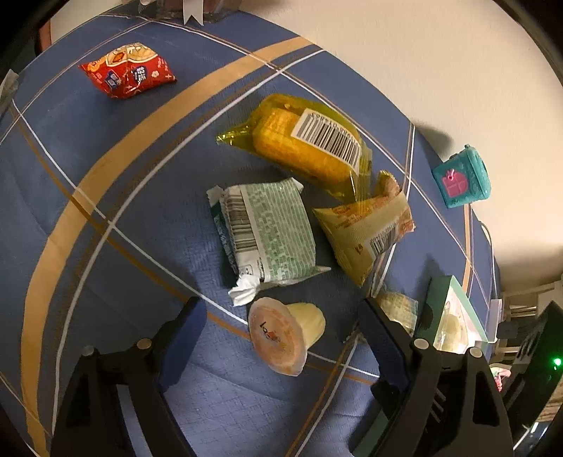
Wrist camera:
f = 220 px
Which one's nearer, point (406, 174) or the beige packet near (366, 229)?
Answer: beige packet near (366, 229)
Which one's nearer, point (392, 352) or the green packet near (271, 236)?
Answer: point (392, 352)
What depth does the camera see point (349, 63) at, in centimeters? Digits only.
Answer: 25.0
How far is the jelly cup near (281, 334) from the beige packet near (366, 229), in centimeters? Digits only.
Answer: 8.6
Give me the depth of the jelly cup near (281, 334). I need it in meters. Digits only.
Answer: 0.108
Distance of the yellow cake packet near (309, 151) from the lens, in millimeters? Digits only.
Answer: 124
